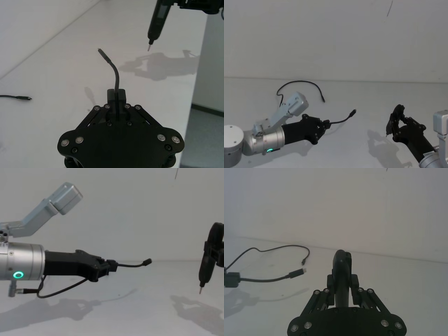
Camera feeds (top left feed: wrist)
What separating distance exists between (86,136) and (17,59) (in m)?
0.468

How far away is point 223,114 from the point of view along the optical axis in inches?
39.34

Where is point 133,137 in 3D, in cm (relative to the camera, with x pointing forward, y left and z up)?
(10.5, -1.6, -4.1)

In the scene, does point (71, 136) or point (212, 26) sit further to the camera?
point (212, 26)

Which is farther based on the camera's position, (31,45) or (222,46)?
(222,46)

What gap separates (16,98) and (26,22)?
272mm

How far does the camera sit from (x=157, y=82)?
0.291m

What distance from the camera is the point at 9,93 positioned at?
36.0 centimetres

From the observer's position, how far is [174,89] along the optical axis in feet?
0.882

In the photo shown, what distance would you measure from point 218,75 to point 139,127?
0.982 metres

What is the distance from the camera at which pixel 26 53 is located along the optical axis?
0.477 metres

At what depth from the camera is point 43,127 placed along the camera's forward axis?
0.280 metres

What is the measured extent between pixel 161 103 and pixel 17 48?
46.5 centimetres

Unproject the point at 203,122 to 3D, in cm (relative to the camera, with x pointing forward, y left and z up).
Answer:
(99.8, -67.5, -27.4)

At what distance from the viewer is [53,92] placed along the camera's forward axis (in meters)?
0.341

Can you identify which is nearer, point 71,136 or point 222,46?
point 71,136

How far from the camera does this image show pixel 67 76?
0.373 meters

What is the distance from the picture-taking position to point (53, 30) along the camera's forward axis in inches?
22.13

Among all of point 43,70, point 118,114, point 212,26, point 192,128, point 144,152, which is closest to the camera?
point 144,152

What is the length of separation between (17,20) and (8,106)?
27.3 centimetres

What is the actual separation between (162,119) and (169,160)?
14.1cm

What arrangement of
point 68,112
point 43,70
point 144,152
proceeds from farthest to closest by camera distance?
point 43,70 → point 68,112 → point 144,152

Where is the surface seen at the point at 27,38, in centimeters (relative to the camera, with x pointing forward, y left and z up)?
(46.7, 28.8, 15.7)
